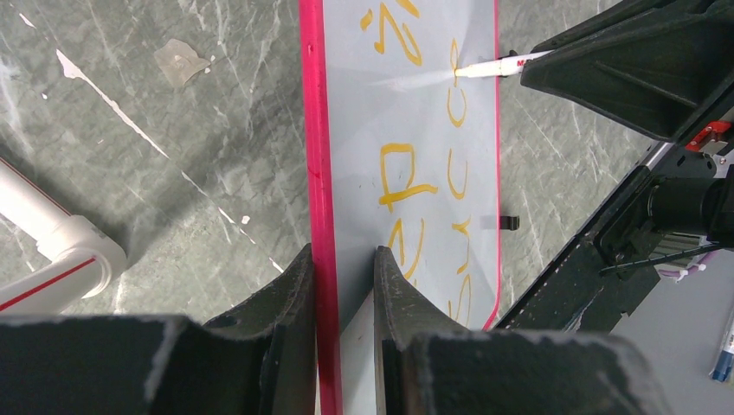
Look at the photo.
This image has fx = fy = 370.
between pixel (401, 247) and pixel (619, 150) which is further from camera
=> pixel (619, 150)
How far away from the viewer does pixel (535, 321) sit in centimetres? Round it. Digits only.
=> 40
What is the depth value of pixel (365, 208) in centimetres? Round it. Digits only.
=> 14
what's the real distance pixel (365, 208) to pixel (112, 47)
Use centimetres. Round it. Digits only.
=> 26
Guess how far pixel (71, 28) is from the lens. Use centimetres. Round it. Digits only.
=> 26
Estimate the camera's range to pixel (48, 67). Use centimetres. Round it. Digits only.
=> 26
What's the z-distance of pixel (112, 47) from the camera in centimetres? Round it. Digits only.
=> 27
